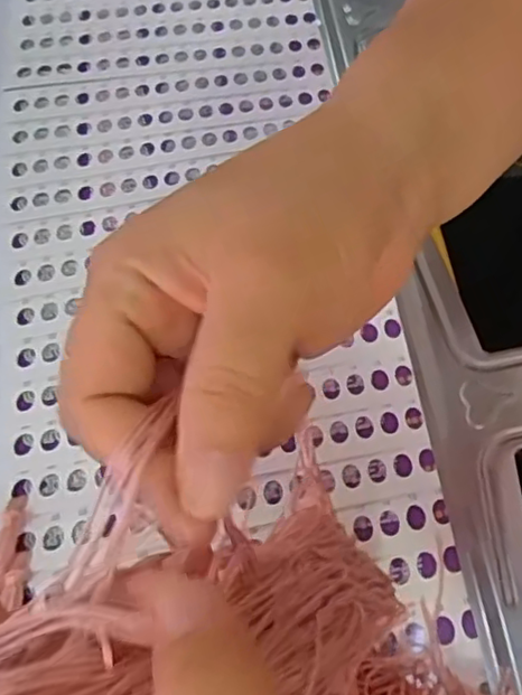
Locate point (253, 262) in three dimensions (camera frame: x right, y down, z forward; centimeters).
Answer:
(0.0, -2.1, 16.1)

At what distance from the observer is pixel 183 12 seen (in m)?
0.492

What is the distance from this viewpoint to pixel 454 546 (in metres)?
0.333

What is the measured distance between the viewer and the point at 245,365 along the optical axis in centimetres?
15.9

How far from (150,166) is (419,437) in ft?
0.793

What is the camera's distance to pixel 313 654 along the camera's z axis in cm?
18.3

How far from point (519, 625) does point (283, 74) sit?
36.9 centimetres

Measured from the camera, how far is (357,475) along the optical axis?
35.2 cm

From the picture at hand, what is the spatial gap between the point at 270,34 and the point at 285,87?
52 millimetres

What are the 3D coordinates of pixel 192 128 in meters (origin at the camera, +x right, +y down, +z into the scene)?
(-0.042, -0.147, 0.450)

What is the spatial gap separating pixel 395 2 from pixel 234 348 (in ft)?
1.337

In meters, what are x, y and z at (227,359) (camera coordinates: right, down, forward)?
(-0.006, 0.002, 0.158)

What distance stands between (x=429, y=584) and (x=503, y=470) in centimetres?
6.8

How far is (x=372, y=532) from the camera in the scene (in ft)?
1.121

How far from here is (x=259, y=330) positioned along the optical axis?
0.159m

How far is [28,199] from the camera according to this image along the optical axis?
17.55 inches

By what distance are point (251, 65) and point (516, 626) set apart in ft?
1.273

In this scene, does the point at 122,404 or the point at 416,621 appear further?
the point at 416,621

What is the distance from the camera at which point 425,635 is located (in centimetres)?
31.9
